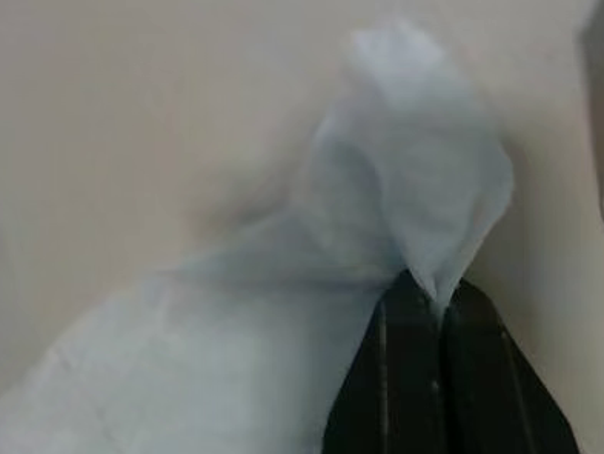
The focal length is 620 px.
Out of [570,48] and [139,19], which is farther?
[139,19]

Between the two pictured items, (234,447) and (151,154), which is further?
(151,154)

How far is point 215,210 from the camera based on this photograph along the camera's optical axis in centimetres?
11.3

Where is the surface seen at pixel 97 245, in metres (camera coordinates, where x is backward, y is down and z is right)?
(-0.117, 0.003, -0.036)

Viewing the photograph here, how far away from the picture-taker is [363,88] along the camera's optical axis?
115mm

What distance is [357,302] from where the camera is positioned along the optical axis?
0.330 feet

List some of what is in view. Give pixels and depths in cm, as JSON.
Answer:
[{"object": "crumpled white tissue", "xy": [254, 385], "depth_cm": 10.1}]

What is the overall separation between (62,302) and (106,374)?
0.70 inches

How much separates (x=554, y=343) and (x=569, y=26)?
0.201ft

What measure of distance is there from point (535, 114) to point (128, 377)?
3.23 inches

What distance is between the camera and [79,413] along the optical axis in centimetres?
10.4

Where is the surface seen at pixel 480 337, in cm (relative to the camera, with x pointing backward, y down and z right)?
(-8.3, 1.5, 2.4)

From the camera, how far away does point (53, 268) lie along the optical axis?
0.387ft

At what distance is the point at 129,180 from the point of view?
0.398 ft

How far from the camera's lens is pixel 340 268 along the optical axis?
101mm

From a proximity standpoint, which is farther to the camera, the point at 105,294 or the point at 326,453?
the point at 105,294

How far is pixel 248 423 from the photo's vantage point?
0.323 ft

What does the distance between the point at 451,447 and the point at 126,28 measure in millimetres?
107
